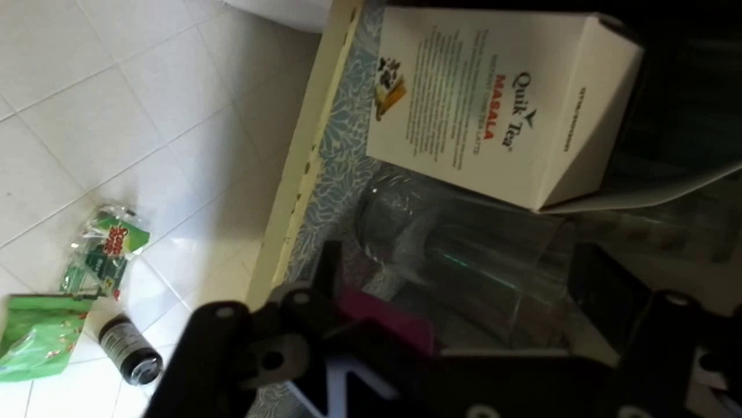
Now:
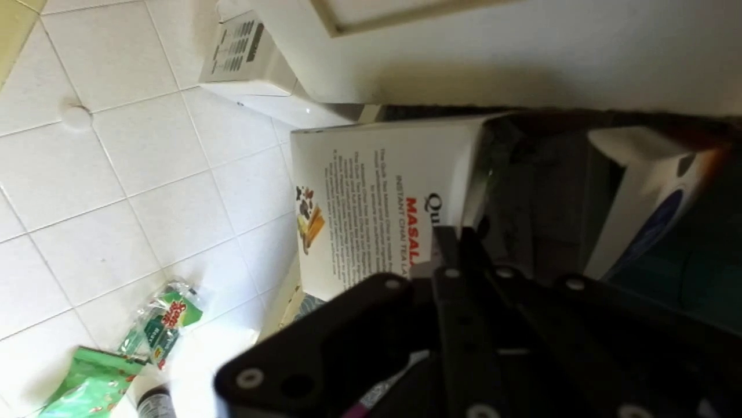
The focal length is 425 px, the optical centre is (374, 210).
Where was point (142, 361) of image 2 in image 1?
[92, 295]
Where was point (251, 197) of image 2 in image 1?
[175, 94]
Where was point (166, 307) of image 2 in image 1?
[104, 235]
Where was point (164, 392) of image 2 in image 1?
[126, 321]
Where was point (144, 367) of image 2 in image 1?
[95, 301]
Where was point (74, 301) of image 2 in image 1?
out of view
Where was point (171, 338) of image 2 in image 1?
[119, 266]
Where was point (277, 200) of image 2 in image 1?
[207, 94]
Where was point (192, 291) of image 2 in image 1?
[130, 213]
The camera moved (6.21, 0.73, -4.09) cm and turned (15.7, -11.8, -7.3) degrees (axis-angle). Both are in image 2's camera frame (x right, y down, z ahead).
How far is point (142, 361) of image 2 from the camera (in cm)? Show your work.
In image 1: (92, 295)
Lens distortion: small
With the camera's turn undone = (92, 295) rotated by (-15.7, 11.8, 7.3) degrees = (173, 377)
Shift in x = 173 - 142 = 31 px
Pixels from centre = 173 - 374 = -201 px
Depth = (focal length × move right - pixels from centre × move ahead) / shift = (425 × 6.21 - (-201) × (-4.09)) / 31 = (2639.25 - 822.09) / 31 = 1817.16 / 31 = 58.6 cm
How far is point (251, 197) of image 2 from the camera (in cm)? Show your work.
In image 1: (175, 94)
Lens distortion: small
With the camera's turn undone = (175, 94) rotated by (-15.7, 11.8, 7.3) degrees = (287, 200)
Shift in x = 287 - 251 = 36 px
Pixels from centre = 287 - 374 = -87 px
Depth = (focal length × move right - pixels from centre × move ahead) / shift = (425 × 6.21 - (-87) × (-4.09)) / 36 = (2639.25 - 355.83) / 36 = 2283.42 / 36 = 63.4 cm
